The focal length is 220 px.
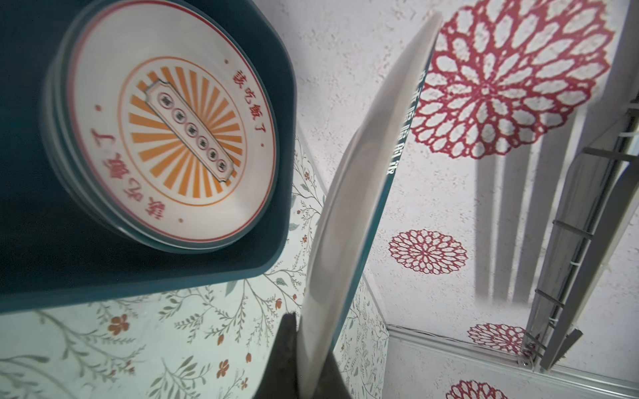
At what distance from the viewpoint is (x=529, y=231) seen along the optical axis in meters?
0.412

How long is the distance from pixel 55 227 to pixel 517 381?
1.089 metres

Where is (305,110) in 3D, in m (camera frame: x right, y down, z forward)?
(0.009, -0.153, 0.421)

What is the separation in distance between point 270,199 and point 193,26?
0.158 meters

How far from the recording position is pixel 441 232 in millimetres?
496

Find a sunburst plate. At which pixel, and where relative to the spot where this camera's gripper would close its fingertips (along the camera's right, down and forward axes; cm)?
[173, 138], offset (-9.8, -9.4, 8.1)

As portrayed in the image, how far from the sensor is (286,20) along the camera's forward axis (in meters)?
0.334

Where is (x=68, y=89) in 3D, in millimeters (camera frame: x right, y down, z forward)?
(-125, -55, 120)

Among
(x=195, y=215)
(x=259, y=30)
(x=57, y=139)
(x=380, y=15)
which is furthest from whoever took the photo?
(x=380, y=15)

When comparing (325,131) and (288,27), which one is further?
(325,131)

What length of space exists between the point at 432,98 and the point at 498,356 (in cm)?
83.8

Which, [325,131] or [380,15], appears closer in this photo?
[380,15]

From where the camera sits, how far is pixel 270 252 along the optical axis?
229 millimetres

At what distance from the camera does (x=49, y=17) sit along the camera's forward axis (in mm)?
153

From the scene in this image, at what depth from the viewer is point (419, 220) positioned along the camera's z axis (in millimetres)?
497

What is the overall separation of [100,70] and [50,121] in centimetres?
3.8

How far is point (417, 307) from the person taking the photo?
2.444ft

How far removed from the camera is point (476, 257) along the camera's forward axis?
504mm
